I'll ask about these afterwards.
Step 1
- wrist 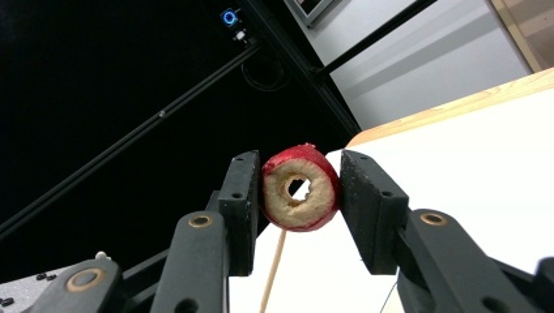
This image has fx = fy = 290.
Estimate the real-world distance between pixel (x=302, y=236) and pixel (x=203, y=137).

92.5 cm

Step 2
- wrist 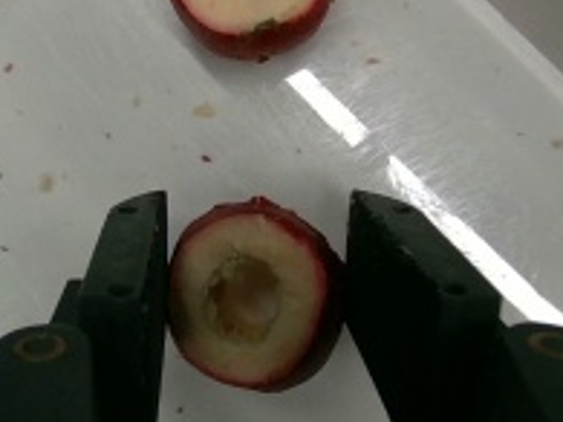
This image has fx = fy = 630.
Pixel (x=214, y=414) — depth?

12.0 cm

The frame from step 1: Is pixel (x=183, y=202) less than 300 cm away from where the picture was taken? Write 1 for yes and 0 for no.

1

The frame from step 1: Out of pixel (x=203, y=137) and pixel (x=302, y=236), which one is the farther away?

pixel (x=203, y=137)

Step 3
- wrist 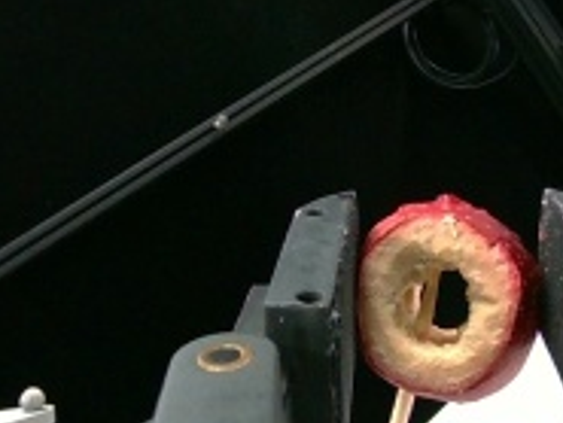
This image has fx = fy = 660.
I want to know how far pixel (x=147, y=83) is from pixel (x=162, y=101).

4.1 cm

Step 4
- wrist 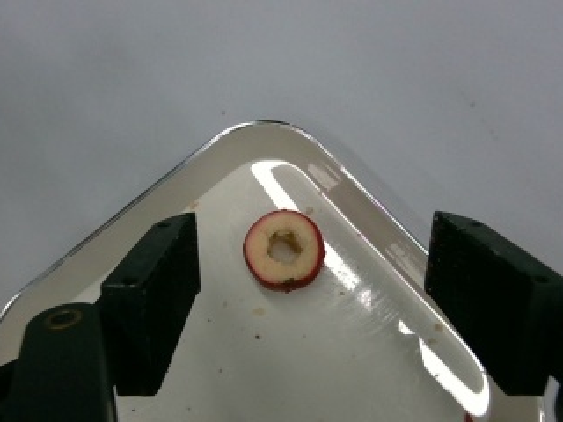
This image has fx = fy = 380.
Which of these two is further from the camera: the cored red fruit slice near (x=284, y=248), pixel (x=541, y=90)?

pixel (x=541, y=90)

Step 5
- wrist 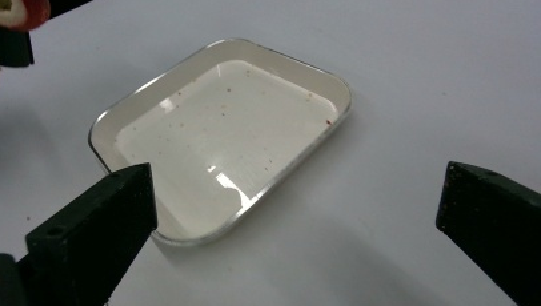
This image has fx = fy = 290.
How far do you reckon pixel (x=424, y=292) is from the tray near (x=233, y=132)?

14.3 cm

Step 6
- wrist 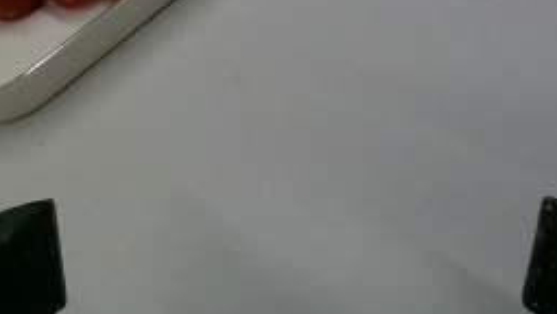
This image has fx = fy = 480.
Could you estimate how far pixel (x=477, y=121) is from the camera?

14.3 cm

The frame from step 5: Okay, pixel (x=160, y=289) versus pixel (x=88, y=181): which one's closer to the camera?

pixel (x=160, y=289)

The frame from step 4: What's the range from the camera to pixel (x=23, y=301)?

14.1 cm

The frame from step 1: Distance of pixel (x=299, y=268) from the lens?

34.9 cm

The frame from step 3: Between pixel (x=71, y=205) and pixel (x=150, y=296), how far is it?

20.2 cm

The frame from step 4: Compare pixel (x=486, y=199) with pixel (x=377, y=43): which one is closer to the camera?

pixel (x=486, y=199)

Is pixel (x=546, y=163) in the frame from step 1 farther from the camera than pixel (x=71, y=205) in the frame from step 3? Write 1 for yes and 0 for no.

0

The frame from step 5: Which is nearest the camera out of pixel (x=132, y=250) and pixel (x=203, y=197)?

pixel (x=132, y=250)

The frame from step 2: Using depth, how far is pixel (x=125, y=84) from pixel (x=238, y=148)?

2.6 cm

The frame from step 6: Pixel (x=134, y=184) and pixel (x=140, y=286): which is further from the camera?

pixel (x=134, y=184)

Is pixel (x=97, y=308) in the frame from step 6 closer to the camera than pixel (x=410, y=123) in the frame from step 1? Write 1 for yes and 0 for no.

1

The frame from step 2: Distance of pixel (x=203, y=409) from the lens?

12.0 cm

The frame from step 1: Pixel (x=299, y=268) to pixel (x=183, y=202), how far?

93.2 cm

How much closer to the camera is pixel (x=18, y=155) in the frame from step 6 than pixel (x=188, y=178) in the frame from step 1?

103.7 cm

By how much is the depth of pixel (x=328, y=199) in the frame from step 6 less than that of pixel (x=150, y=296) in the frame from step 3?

107.3 cm

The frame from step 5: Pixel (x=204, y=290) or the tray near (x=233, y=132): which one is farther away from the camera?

the tray near (x=233, y=132)

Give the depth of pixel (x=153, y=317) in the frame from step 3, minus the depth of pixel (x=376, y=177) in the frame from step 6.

106.9 cm

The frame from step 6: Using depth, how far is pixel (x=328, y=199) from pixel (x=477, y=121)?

5.0 cm

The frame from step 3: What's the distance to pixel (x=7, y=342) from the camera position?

115.3 cm

